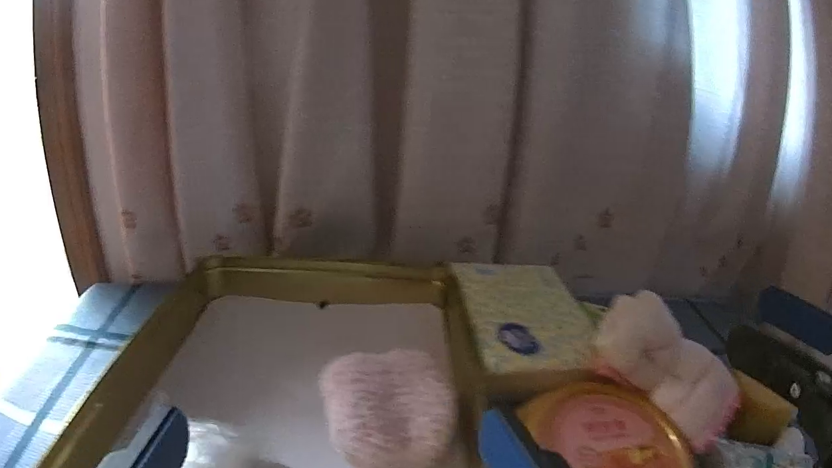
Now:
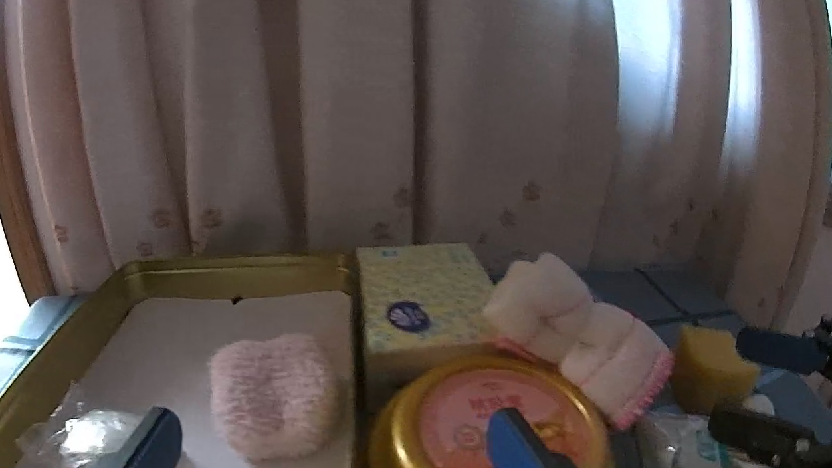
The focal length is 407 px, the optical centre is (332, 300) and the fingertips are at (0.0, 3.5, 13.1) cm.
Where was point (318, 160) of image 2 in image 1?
[414, 170]
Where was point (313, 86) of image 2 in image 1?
[418, 95]
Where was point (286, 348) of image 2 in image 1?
[404, 363]
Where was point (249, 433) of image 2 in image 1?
[376, 451]
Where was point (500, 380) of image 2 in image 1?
[605, 405]
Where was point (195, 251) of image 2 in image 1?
[276, 250]
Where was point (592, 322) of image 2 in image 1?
[682, 357]
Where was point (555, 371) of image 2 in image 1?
[648, 399]
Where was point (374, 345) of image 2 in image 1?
[492, 366]
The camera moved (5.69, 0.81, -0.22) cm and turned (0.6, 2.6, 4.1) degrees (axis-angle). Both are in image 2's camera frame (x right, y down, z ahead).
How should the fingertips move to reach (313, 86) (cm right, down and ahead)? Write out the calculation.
Match in image 1: (418, 95)
Lens distortion: too large to triangulate
Estimated depth ≈ 28.1 cm
Right of the camera ≈ -1.5 cm
Down from the camera ≈ -16.4 cm
From the fingertips = (right, down, depth) − fingertips = (-1.5, -16.4, 28.1) − (0.0, 3.5, 13.1) = (-1.5, -19.9, 15.0) cm
Between the fingers? no
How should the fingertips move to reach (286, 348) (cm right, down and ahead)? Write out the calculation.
Match in image 1: (404, 363)
Lens distortion: small
Without the rotation = (404, 363) rotated by (-0.6, -2.6, -4.1) degrees = (390, 362)
Disparity in x = 390 − 286 = 104 px
Pixels from centre = 390 − 332 = 58 px
Depth = (focal length × move right − pixels from centre × move ahead) ÷ disparity = (407 × 5.69 − 58 × (-0.22)) ÷ 104 = (2315.83 − (-12.76)) ÷ 104 = 2328.59 ÷ 104 = 22.4 cm
Right of the camera = (x − centre x) × depth ÷ focal length = (286 − 332) × 22.4 ÷ 407 = -2.5 cm
Down from the camera = (y − centre y) × depth ÷ focal length = (348 − 300) × 22.4 ÷ 407 = 2.6 cm
From the fingertips = (right, down, depth) − fingertips = (-2.5, 2.6, 22.4) − (0.0, 3.5, 13.1) = (-2.5, -0.9, 9.3) cm
Between the fingers? no
